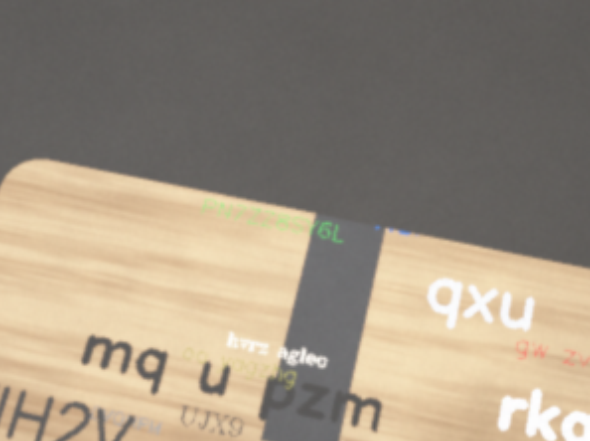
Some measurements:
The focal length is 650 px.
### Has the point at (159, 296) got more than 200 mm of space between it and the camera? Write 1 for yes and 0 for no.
1

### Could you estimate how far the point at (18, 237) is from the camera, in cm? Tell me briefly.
Measured from the camera, the point at (18, 237) is 27.6 cm away.

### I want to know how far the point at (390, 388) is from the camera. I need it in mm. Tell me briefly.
The point at (390, 388) appears at a camera distance of 242 mm.

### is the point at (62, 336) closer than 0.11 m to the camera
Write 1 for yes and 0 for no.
0

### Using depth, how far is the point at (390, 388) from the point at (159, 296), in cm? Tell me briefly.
The estimated distance from the point at (159, 296) to the point at (390, 388) is 9.8 cm.

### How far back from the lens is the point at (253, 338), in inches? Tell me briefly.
The point at (253, 338) has a depth from the camera of 10.0 in.

